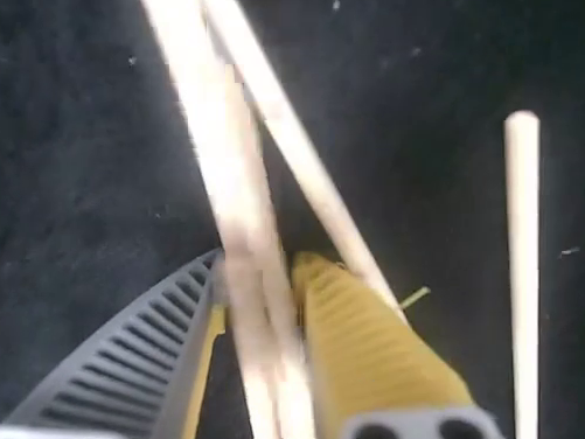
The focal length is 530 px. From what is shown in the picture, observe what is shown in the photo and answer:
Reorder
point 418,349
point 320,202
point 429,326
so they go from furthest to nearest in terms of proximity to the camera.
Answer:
point 429,326 > point 320,202 > point 418,349

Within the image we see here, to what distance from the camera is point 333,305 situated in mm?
112

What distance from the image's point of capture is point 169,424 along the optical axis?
0.09m

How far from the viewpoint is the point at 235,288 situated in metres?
0.13

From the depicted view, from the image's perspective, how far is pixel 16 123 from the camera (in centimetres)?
11.4

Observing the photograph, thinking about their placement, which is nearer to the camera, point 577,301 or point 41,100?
point 41,100

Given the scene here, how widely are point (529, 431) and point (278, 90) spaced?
0.13 metres

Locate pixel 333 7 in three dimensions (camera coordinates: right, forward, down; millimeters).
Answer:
(8, 103, -42)

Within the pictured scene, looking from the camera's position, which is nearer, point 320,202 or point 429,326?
point 320,202

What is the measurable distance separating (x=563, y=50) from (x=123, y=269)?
0.11m

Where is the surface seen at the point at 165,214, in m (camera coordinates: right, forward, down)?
(-0.030, 0.127, -0.001)

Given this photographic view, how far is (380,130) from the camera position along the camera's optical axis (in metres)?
0.12

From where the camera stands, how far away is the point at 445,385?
0.09 metres

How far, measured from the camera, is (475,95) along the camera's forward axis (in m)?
0.11

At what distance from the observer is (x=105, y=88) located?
110mm

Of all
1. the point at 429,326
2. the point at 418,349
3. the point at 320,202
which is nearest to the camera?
the point at 418,349

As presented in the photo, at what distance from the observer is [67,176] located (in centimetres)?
12.1

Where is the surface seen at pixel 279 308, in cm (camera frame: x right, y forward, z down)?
(-0.3, 13.0, 2.2)

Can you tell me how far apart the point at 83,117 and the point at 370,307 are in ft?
0.24

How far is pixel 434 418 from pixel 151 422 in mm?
42

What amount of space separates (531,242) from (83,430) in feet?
0.35

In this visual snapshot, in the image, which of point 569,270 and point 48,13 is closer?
point 48,13
